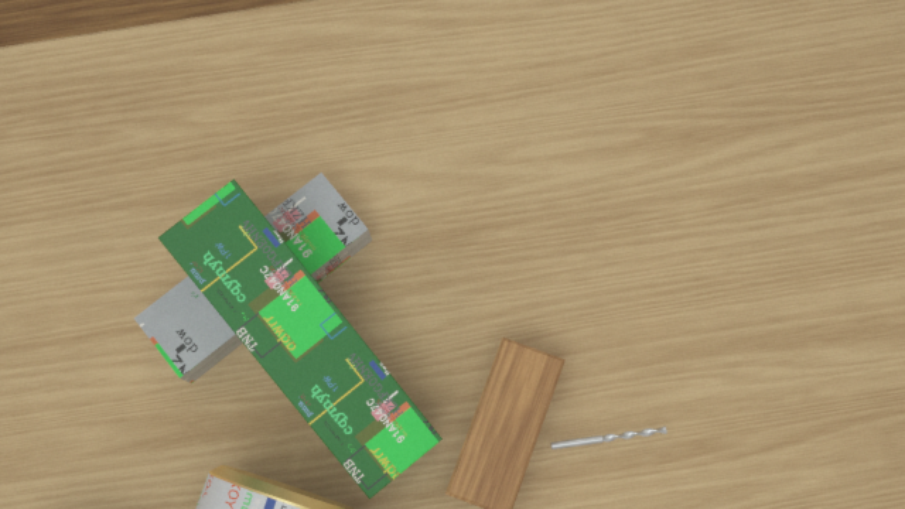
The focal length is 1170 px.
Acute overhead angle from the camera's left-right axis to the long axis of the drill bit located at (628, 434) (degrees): 8
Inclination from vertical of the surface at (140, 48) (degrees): 90
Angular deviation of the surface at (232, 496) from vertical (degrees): 60
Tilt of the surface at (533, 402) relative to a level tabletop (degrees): 0
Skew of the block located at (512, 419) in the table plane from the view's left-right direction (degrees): 70
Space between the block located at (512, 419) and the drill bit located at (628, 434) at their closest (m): 0.007
